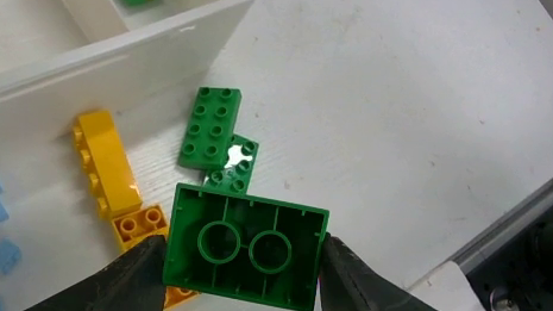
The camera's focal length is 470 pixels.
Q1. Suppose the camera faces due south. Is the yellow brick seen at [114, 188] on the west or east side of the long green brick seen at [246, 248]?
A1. east

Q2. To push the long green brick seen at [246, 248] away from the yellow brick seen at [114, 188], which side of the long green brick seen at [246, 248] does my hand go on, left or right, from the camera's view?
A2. left

